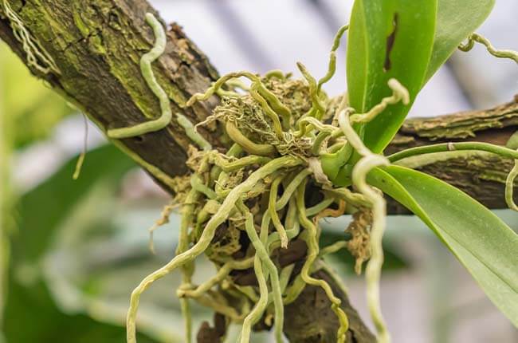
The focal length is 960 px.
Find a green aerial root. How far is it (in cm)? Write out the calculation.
Location: (152, 86)
Opposite edges: (141, 134), (157, 19)
Size in the image = √((157 - 141)² + (134 - 19)²) = 116 px
Real size ≈ 7.0 cm
Distance from the camera = focal length · real size / size in the image = 960 · 7.0 / 116 = 57.9 cm
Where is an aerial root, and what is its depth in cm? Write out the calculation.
Location: (488, 47)
Opposite edges: (461, 44), (517, 57)
Size in the image = √((517 - 461)² + (57 - 44)²) = 57 px
Real size ≈ 3.2 cm
Distance from the camera = focal length · real size / size in the image = 960 · 3.2 / 57 = 53.9 cm
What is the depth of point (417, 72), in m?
0.477
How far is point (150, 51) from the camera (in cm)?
57.0
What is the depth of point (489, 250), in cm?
48.3
